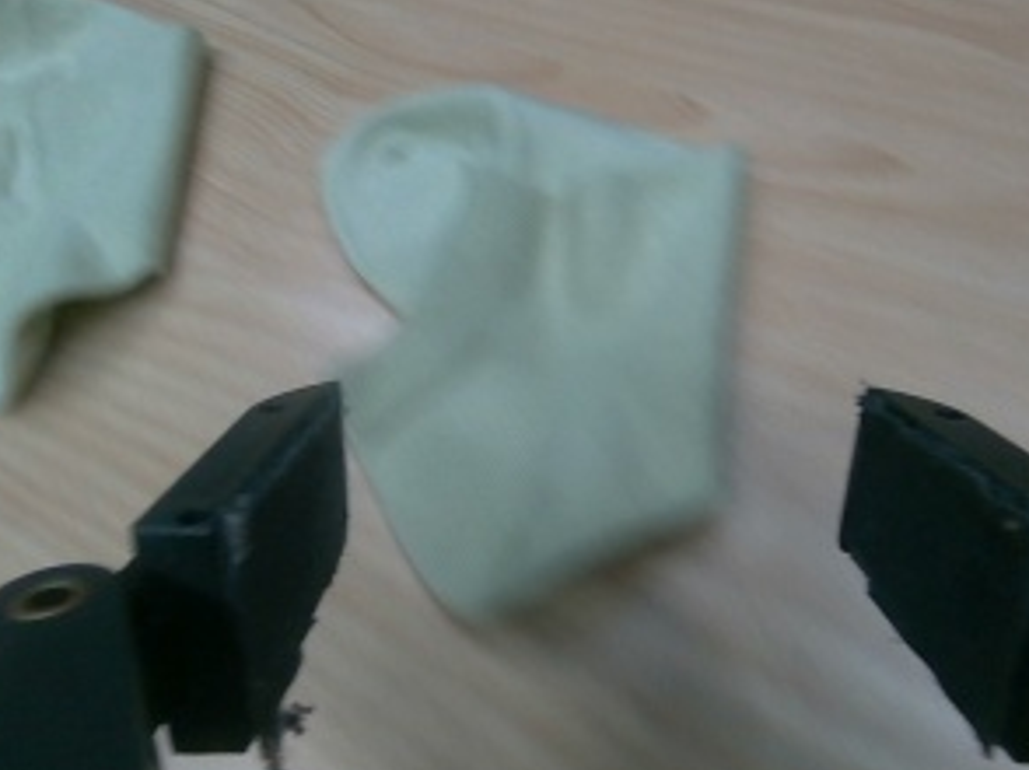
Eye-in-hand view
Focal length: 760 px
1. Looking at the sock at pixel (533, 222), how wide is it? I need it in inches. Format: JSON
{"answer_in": 3.0}
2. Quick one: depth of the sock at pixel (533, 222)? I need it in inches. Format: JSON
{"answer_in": 7.3}
